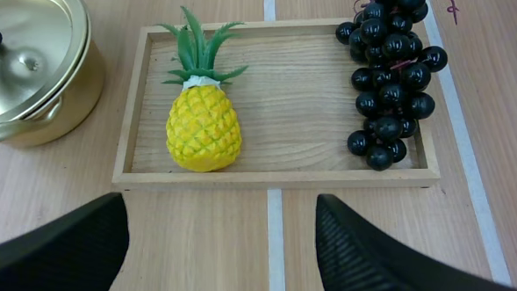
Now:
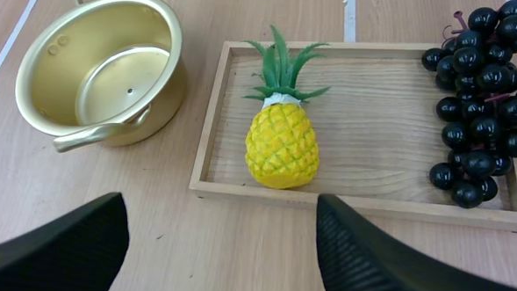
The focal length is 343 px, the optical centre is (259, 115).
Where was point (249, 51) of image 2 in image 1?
[168, 35]
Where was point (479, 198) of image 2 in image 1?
[390, 160]
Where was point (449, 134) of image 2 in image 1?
[362, 103]
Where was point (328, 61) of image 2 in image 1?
[249, 41]
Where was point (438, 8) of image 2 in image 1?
out of view
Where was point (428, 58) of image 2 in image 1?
[341, 32]
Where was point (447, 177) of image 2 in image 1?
[362, 143]
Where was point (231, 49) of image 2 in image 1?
[149, 35]
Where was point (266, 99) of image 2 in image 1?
[184, 83]
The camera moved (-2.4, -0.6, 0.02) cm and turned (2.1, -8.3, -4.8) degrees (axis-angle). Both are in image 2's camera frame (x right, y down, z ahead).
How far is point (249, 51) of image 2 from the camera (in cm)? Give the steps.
In image 1: (168, 35)
Lens distortion: small
Corrected for the turn = (168, 35) rotated by (-2.1, 8.3, 4.8) degrees = (226, 45)
Shift in x = 226 - 249 = -23 px
Pixels from centre = 226 - 259 = -33 px
Depth = (focal length * move right - pixels from centre * move ahead) / shift = (343 * (-2.4) - (-33) * 0.02) / (-23) = (-823.2 - (-0.66)) / (-23) = -822.54 / (-23) = 35.8 cm
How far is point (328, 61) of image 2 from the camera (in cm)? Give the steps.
In image 1: (249, 41)
Lens distortion: small
Corrected for the turn = (249, 41) rotated by (-2.1, 8.3, 4.8) degrees = (304, 55)
Shift in x = 304 - 328 = -24 px
Pixels from centre = 304 - 259 = 45 px
Depth = (focal length * move right - pixels from centre * move ahead) / shift = (343 * (-2.4) - 45 * 0.02) / (-24) = (-823.2 - 0.9) / (-24) = -824.1 / (-24) = 34.3 cm
